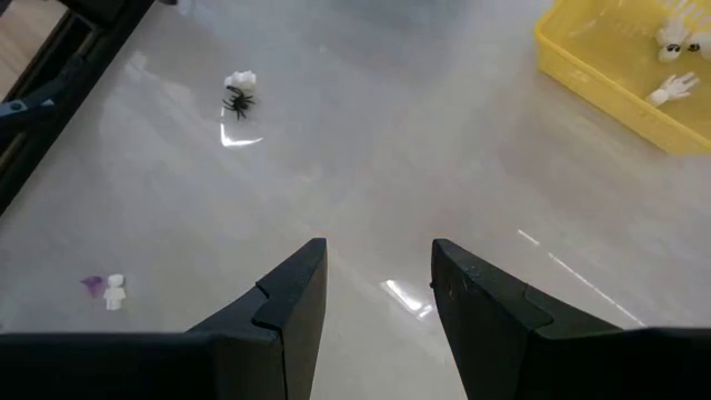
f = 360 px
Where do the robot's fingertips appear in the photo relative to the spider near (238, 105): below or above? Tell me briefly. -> The robot's fingertips appear below the spider near (238, 105) in the photo.
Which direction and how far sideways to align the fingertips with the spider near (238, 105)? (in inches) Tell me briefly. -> Should be 5.0 inches to the left.
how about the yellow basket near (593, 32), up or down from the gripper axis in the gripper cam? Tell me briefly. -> In the picture, up.
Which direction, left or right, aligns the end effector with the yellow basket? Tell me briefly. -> Confirmed: right.
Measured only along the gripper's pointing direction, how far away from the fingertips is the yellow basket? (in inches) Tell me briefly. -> Something like 9.0 inches.
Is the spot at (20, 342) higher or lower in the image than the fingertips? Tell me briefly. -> The spot at (20, 342) is lower in the image.
